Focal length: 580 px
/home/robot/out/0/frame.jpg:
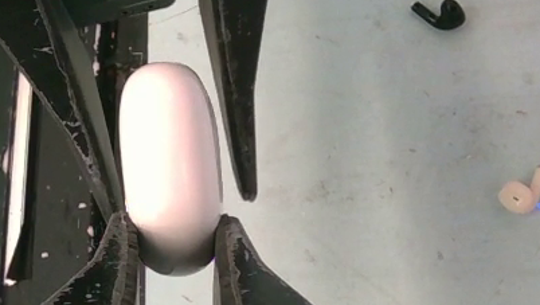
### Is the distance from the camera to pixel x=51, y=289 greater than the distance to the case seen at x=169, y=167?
yep

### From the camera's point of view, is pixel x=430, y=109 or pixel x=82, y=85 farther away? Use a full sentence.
Of pixel x=82, y=85 and pixel x=430, y=109, the one sitting further away is pixel x=430, y=109.

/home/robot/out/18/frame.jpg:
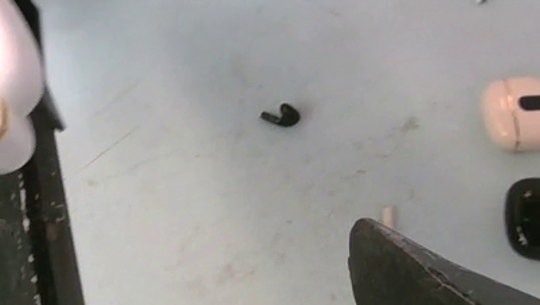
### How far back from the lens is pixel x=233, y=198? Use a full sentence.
The estimated depth of pixel x=233, y=198 from the camera is 42.8 cm.

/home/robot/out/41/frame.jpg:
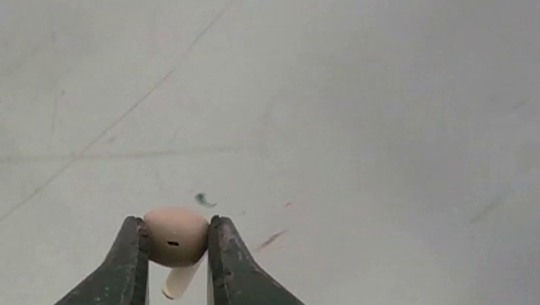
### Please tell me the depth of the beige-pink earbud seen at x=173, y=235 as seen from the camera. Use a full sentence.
From the look of it, the beige-pink earbud seen at x=173, y=235 is 13.5 cm from the camera.

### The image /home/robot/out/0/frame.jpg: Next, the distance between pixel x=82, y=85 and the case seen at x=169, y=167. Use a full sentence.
Measured point to point, pixel x=82, y=85 and the case seen at x=169, y=167 are 6.0 cm apart.

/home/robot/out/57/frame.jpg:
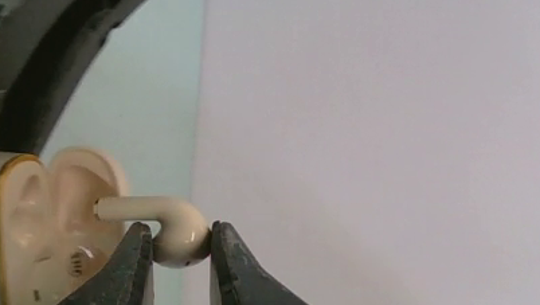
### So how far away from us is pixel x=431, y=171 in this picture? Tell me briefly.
Pixel x=431, y=171 sits 75.1 cm from the camera.

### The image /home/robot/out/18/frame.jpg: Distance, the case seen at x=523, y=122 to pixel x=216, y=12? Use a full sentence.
The direct distance between the case seen at x=523, y=122 and pixel x=216, y=12 works out to 26.3 cm.

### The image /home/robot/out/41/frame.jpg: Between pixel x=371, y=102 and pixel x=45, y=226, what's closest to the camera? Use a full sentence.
Measured from the camera, the closer of pixel x=371, y=102 and pixel x=45, y=226 is pixel x=45, y=226.

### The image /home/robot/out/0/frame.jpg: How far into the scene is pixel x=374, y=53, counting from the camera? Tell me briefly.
Along the camera's viewing axis, pixel x=374, y=53 is 36.5 cm out.

